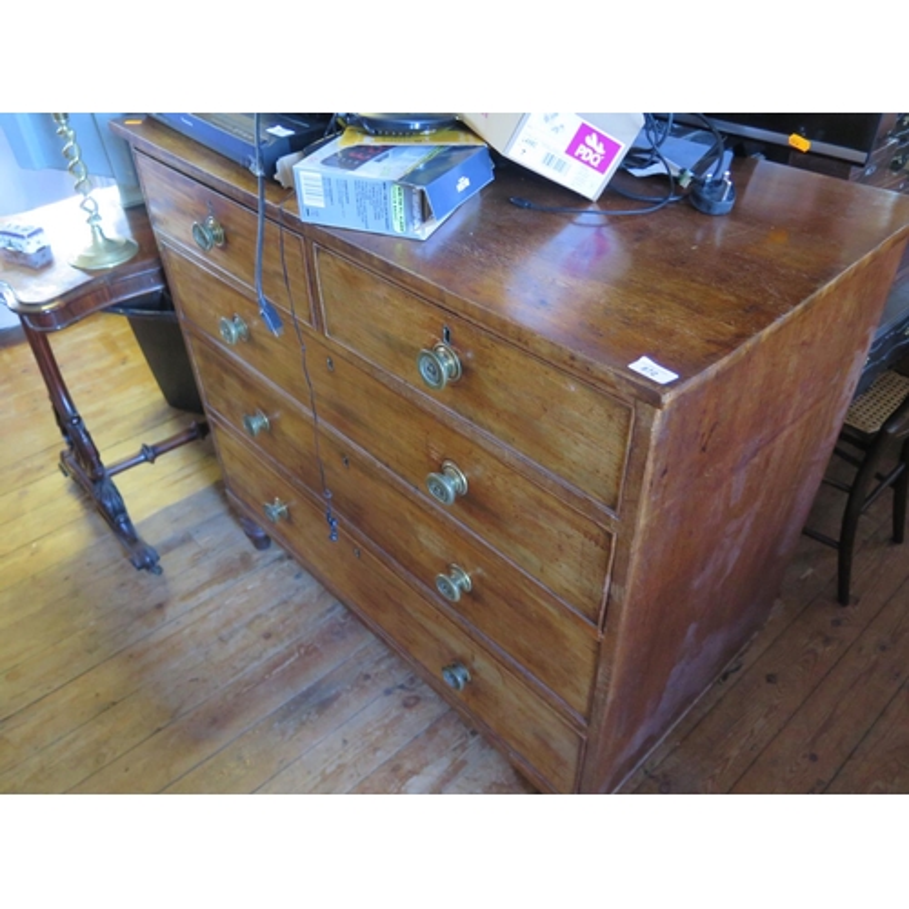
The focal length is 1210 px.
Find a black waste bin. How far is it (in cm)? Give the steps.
Pixel: (162, 348)
Opposite edges: (139, 297), (193, 411)
Size in pixels = sqrt((193 - 139)^2 + (411 - 297)^2) = 126 px
True size ≈ 28.3 cm
Depth = focal length * true size / size in pixels = 1210 * 28.3 / 126 = 271.8 cm
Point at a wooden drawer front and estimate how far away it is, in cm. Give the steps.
Pixel: (406, 620)
Opposite edges: (213, 428), (573, 769)
Size in pixels = sqrt((573 - 213)^2 + (769 - 428)^2) = 496 px
True size ≈ 80.5 cm
Depth = focal length * true size / size in pixels = 1210 * 80.5 / 496 = 196.4 cm
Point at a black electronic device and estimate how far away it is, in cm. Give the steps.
Pixel: (799, 131)
Opposite edges: (657, 115), (875, 139)
Size in pixels = sqrt((875 - 657)^2 + (139 - 115)^2) = 219 px
True size ≈ 31.5 cm
Depth = focal length * true size / size in pixels = 1210 * 31.5 / 219 = 174.0 cm
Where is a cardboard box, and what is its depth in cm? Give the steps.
Pixel: (389, 186)
Opposite edges: (297, 191), (491, 179)
Size in pixels = sqrt((491 - 297)^2 + (191 - 179)^2) = 194 px
True size ≈ 25.0 cm
Depth = focal length * true size / size in pixels = 1210 * 25.0 / 194 = 155.9 cm
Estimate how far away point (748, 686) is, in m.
2.13
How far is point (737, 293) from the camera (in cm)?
143.4
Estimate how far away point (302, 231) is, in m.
1.63
